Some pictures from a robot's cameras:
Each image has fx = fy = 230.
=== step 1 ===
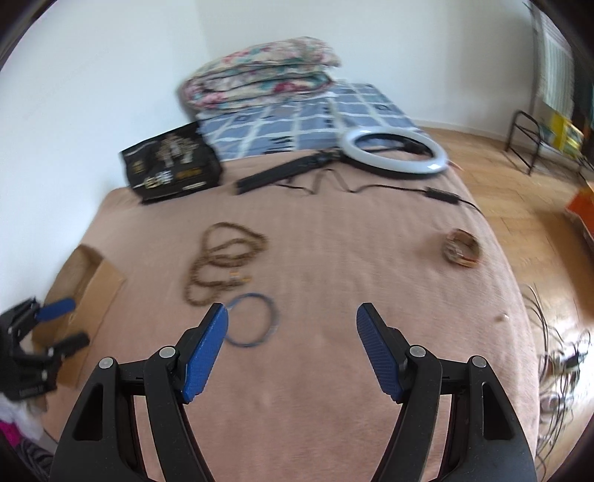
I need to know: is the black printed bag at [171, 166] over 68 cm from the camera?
No
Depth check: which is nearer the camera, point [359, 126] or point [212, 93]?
Point [359, 126]
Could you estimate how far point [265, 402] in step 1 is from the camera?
19.2 cm
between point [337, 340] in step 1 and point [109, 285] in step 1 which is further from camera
Point [109, 285] in step 1
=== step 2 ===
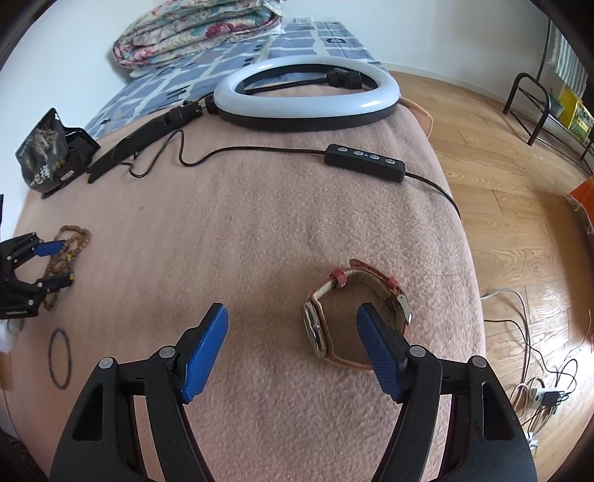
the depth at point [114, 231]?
18.6 cm
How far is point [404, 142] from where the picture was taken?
19.6 cm
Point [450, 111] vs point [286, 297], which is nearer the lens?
Point [286, 297]
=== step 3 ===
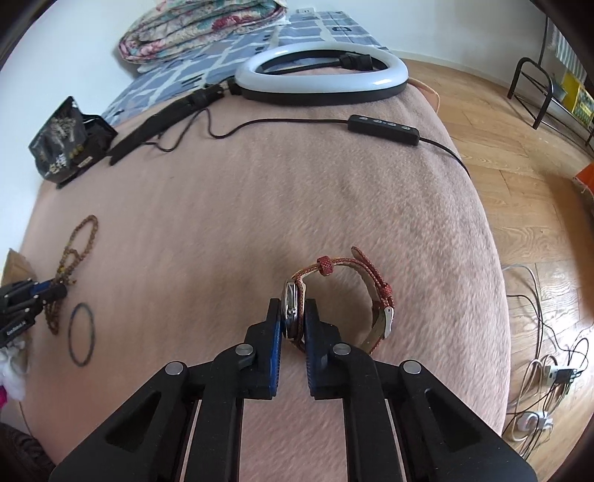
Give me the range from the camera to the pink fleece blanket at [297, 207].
16.5 cm
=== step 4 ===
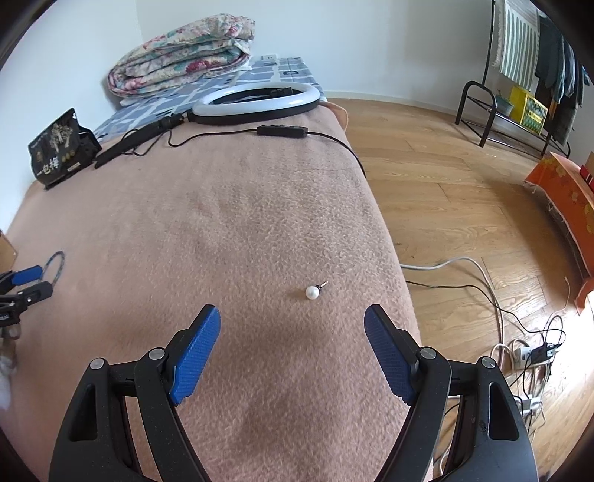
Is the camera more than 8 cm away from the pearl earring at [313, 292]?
Yes
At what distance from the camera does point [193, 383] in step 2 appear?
6.6 cm
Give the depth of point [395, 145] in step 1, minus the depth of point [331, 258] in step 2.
33.3 cm
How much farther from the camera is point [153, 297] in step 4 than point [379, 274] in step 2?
3.0 cm
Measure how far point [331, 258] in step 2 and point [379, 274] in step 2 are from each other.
3.6 cm
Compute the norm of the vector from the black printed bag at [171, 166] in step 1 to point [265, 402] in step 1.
47.1 cm
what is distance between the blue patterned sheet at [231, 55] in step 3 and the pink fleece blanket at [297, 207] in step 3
56.2 cm
